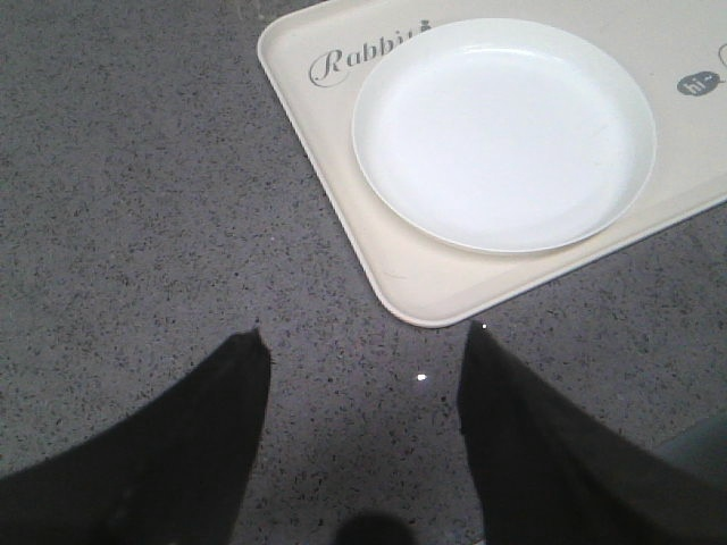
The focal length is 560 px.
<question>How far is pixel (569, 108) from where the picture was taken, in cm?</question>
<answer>37 centimeters</answer>
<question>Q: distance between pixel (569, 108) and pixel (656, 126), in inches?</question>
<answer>2 inches</answer>
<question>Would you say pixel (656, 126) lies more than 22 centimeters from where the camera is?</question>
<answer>yes</answer>
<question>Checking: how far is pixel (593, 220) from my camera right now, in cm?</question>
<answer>33 centimeters</answer>
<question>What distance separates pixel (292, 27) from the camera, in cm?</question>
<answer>42 centimeters</answer>
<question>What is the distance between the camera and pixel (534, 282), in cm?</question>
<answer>31 centimeters</answer>
